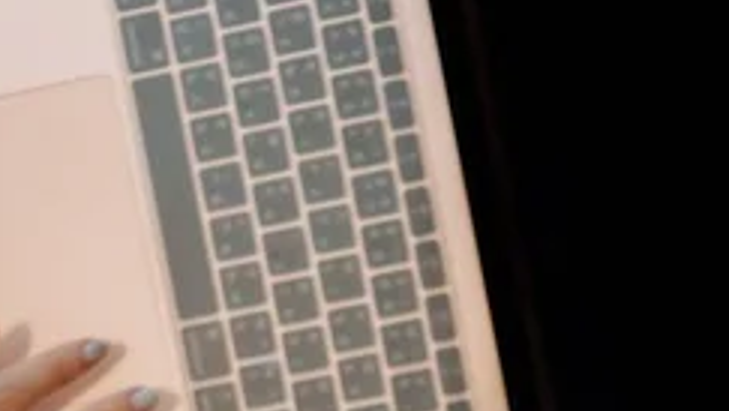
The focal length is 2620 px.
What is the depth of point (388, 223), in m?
0.974
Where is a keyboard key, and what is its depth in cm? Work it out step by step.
Location: (175, 196)
Opposite edges: (154, 76), (199, 316)
Size in pixels = √((199 - 154)² + (316 - 76)²) = 244 px
True size ≈ 9.1 cm
Distance = focal length × true size / size in pixels = 2620 × 9.1 / 244 = 97.7 cm
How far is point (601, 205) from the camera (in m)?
0.926
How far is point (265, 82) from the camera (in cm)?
98.0
